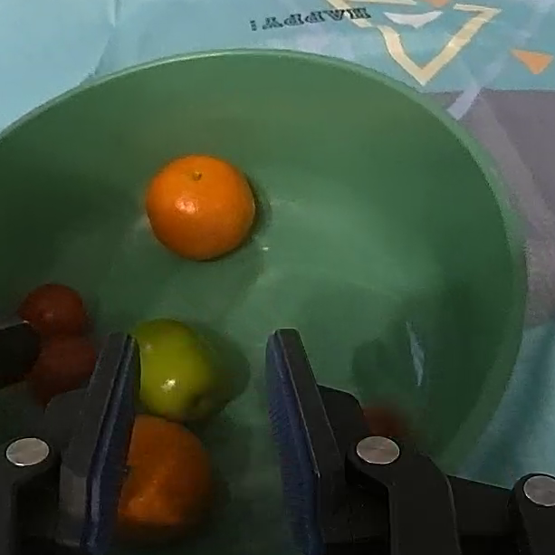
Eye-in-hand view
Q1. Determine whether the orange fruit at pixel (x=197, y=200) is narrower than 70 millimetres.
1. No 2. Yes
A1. 2

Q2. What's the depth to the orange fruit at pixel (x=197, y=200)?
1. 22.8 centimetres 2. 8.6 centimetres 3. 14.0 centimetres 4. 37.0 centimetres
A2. 1

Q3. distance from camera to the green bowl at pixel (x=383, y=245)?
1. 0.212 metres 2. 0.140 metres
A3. 1

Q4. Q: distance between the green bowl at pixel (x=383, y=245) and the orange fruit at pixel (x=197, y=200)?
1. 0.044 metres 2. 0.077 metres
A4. 2

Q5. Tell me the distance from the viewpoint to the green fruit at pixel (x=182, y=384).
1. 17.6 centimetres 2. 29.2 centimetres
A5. 1

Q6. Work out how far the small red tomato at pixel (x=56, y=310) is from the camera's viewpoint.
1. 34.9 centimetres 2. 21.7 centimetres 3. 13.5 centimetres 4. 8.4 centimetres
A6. 2

